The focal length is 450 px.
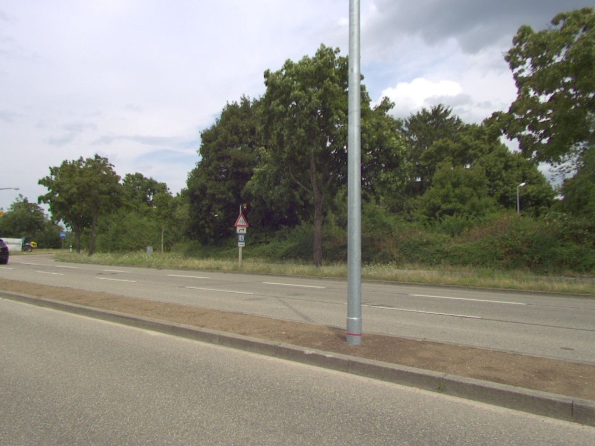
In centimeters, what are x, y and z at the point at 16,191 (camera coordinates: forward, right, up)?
(5355, -3448, 373)

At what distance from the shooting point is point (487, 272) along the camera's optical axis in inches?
685

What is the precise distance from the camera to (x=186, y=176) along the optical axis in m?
35.0

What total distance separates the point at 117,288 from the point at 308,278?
28.1 feet

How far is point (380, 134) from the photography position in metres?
20.5

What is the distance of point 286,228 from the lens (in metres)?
39.3

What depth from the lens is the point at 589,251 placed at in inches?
810

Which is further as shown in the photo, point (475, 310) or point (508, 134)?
point (508, 134)

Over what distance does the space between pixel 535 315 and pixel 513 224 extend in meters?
14.8

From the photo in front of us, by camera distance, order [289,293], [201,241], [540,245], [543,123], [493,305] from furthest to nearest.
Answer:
[201,241] → [540,245] → [543,123] → [289,293] → [493,305]

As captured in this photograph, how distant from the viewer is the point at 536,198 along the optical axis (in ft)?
132

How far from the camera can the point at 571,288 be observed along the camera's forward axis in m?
14.5

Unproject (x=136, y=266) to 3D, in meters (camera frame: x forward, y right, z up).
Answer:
(29.04, -10.59, -2.76)

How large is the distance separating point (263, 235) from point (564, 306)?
22.9m

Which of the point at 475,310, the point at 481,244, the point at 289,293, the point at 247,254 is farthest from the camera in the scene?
the point at 247,254

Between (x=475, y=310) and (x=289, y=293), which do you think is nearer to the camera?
(x=475, y=310)

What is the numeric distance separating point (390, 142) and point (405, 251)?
23.7ft

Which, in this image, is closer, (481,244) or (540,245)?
(540,245)

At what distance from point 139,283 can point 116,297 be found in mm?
6043

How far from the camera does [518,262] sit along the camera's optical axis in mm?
21711

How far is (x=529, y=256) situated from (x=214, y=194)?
66.1ft

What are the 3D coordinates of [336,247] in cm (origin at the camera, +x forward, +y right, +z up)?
(2855, 241, -147)

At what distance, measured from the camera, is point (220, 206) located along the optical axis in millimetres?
32851
